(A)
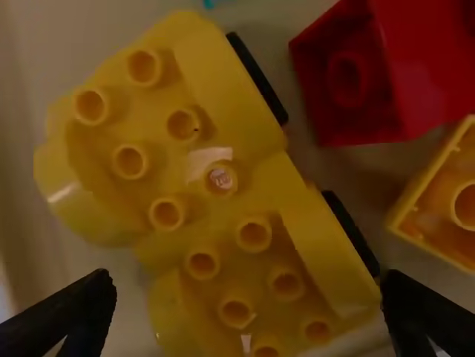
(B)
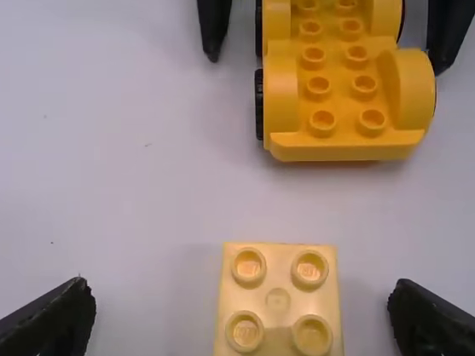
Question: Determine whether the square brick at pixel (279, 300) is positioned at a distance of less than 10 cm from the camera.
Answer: yes

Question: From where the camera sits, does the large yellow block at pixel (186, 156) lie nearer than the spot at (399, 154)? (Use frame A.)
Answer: yes

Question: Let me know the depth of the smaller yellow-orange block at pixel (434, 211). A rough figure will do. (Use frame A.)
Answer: By my estimate, the smaller yellow-orange block at pixel (434, 211) is 8 cm from the camera.

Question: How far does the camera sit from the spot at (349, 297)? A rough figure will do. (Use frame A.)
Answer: The distance between the lens and the spot at (349, 297) is 7 cm.

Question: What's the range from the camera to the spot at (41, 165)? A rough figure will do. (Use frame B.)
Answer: The z-distance from the camera to the spot at (41, 165) is 14 cm.

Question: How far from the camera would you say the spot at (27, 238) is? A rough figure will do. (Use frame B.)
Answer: Looking through the camera, the spot at (27, 238) is about 12 cm away.

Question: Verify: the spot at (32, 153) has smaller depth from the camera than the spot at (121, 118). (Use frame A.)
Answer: no

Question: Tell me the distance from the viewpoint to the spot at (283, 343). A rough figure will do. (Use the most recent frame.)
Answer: The spot at (283, 343) sits 8 cm from the camera.

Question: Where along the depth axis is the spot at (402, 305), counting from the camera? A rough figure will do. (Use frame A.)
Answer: The camera depth at the spot at (402, 305) is 8 cm.

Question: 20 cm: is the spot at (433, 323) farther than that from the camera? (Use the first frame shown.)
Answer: no

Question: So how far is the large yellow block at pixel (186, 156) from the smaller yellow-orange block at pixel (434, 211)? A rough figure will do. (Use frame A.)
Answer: Between the large yellow block at pixel (186, 156) and the smaller yellow-orange block at pixel (434, 211), the distance is 7 cm.

